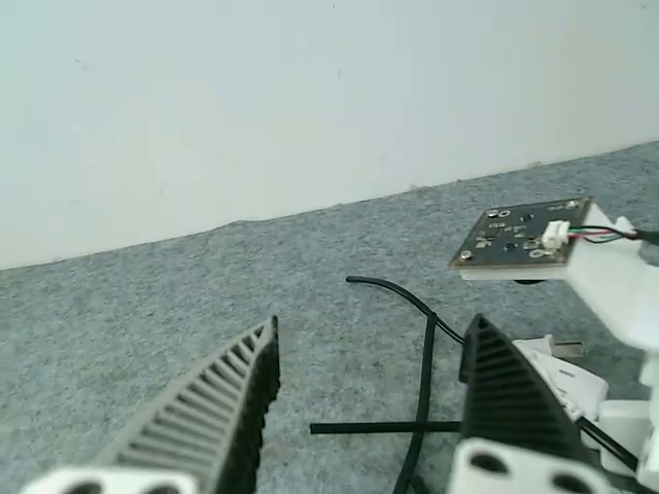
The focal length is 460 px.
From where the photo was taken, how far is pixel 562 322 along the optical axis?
0.284 m

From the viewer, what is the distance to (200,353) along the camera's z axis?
327 millimetres

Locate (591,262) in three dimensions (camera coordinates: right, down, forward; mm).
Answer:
(90, 5, 160)

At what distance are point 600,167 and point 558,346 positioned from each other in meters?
0.243

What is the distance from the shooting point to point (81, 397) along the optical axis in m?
0.313

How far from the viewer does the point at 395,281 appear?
351 mm

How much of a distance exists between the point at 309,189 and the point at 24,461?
0.304 metres

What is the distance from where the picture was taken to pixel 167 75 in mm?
391

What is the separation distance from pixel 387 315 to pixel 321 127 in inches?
7.52

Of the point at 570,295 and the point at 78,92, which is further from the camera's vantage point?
the point at 78,92

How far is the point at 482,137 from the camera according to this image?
0.431 m

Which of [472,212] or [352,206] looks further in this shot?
[352,206]

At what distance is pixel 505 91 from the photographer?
1.342ft

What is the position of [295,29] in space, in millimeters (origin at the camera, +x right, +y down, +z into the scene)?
(-27, -178, 377)

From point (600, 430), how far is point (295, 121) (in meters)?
0.324

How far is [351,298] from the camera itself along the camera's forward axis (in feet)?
1.130

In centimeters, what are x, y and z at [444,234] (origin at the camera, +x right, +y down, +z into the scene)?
(9.8, -1.2, 39.1)

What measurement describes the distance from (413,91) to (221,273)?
0.759 feet

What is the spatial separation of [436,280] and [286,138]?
190 millimetres

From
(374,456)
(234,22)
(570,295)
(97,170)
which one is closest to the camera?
(374,456)

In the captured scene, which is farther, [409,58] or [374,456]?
[409,58]

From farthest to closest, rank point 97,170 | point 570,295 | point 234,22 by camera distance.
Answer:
point 97,170
point 234,22
point 570,295

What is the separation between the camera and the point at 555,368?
0.233 metres
